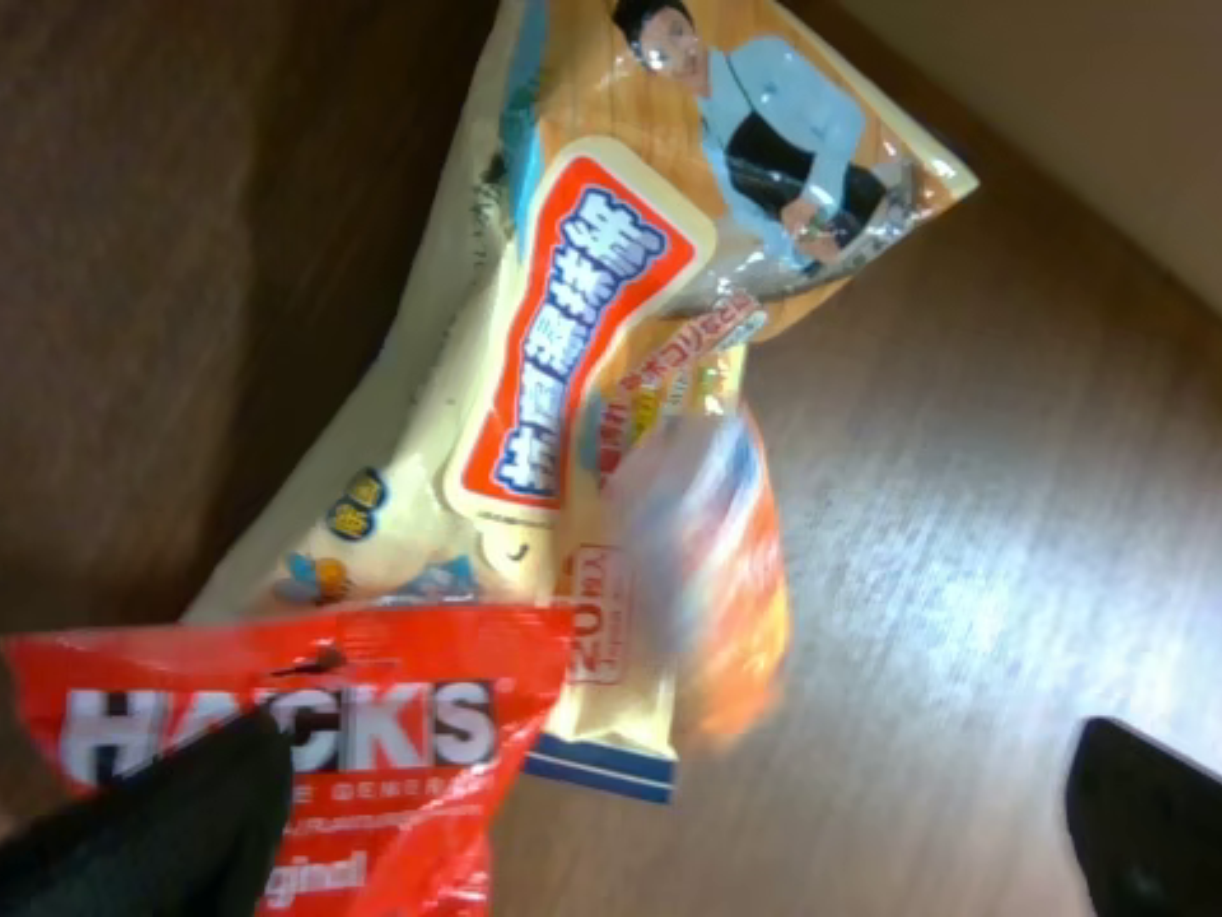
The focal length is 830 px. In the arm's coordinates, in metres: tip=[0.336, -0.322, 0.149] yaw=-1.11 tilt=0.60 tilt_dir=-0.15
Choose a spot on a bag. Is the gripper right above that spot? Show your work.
Bag: pixel (408, 691)
Spot straight below the gripper: (507, 623)
Gap right in the picture ≈ -0.023 m
Gap up in the picture ≈ -0.014 m
Picture right, in the arm's axes = (cos(yaw), sin(yaw)) = (cos(-1.11), sin(-1.11)) = (0.445, -0.896)
Picture up, in the arm's axes = (-sin(yaw), cos(yaw)) = (0.896, 0.445)
Move = gap right * picture right + gap up * picture up = -0.023 * (0.445, -0.896) + (-0.014) * (0.896, 0.445) = (-0.023, 0.014) m
New position = tip + move = (0.336, -0.322) + (-0.023, 0.014) = (0.313, -0.308) m
Length of the move = sqrt((-0.023)^2 + 0.014^2) = 0.027 m
Lined up (within 0.02 m)? 0.027 >= 0.02, so no
